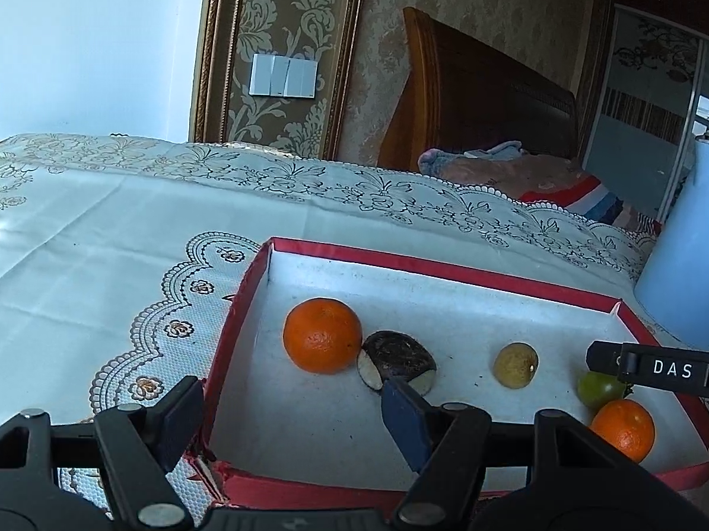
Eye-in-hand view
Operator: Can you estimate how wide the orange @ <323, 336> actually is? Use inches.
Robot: 1.7 inches.
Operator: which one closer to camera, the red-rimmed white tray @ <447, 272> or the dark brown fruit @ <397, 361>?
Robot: The dark brown fruit.
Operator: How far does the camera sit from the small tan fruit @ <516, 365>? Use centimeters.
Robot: 24.0 centimeters.
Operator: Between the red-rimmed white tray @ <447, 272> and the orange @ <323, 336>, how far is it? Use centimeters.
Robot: 13.5 centimeters.
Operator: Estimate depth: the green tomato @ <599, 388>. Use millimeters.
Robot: 228 millimeters.
